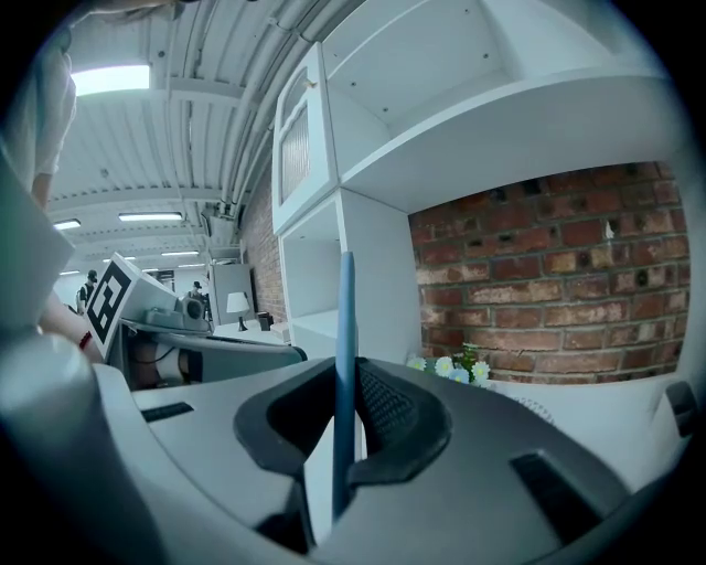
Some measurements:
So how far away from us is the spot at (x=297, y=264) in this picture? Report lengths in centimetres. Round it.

48 cm

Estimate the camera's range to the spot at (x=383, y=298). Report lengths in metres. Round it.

0.30 m

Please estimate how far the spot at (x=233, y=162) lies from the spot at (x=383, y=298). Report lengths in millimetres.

2186 mm

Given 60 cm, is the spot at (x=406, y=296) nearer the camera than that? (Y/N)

Y

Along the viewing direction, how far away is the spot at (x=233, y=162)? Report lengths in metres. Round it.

1.40 m

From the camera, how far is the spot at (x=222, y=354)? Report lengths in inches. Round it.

3 in

